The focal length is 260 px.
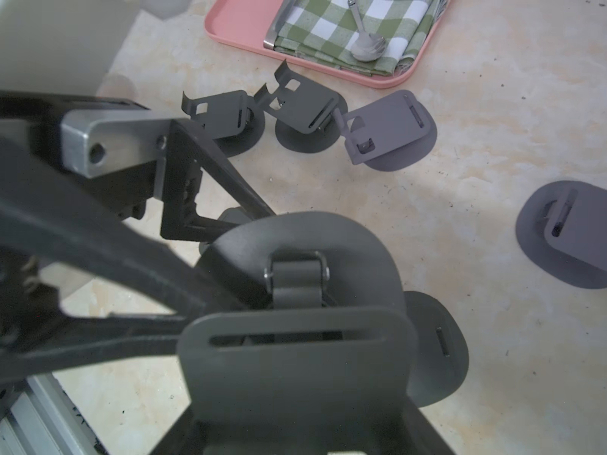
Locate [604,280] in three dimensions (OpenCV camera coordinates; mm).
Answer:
(228, 37, 191)

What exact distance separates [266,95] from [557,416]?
1.213 feet

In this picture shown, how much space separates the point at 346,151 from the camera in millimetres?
276

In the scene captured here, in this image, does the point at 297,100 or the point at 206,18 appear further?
the point at 206,18

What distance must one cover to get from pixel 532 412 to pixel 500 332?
0.171 ft

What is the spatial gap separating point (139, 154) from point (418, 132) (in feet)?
0.75

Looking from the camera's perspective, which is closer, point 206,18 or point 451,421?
point 451,421

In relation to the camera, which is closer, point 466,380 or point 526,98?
point 466,380

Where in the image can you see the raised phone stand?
[299,354]

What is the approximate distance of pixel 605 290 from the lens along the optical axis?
190 millimetres

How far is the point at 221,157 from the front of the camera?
13.8 centimetres

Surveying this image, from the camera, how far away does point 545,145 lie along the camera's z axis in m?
0.23

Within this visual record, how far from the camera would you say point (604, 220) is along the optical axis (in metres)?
0.19

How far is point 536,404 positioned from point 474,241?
117 millimetres

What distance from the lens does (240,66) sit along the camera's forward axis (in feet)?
1.15

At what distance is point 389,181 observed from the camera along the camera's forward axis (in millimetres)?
255

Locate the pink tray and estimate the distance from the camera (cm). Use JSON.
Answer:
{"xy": [235, 35], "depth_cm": 36.7}

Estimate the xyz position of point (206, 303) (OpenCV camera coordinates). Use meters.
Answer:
(-0.028, 0.021, 0.072)

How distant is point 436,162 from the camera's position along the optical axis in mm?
250
